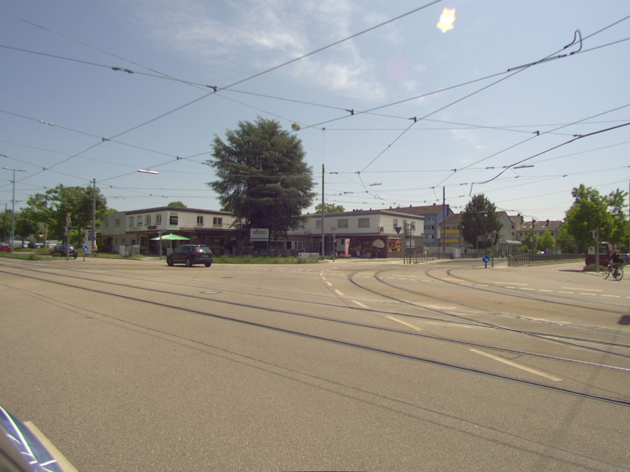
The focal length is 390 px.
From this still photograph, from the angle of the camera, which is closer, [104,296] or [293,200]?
[104,296]

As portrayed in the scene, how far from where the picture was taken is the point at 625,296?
13729 millimetres

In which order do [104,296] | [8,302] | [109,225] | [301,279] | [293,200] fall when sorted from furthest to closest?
1. [109,225]
2. [293,200]
3. [301,279]
4. [104,296]
5. [8,302]

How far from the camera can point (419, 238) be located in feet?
220

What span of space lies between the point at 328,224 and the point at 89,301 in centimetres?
5489

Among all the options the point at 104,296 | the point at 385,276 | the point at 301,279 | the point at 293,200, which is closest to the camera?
the point at 104,296

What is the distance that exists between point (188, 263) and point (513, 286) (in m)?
21.7

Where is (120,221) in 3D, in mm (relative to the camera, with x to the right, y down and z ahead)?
(-32720, -2388, 67212)

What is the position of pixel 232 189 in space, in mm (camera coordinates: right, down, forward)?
(-10775, -5902, 51775)

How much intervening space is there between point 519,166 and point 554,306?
2603 cm

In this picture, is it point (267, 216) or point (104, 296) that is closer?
point (104, 296)

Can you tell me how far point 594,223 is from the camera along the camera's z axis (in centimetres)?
3351

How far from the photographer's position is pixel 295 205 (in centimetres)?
5062

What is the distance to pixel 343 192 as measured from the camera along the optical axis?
2679 centimetres

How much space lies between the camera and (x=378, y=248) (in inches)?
2375

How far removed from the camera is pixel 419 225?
6724cm

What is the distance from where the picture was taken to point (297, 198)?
50.0 m

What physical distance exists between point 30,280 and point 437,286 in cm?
1665

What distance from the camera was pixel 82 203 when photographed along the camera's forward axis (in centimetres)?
6219

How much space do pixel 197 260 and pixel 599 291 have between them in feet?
76.7

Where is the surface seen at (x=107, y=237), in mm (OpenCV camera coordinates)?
(-39420, 265, 76012)

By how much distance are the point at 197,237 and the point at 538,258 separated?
147 ft

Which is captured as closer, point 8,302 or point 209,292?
point 8,302
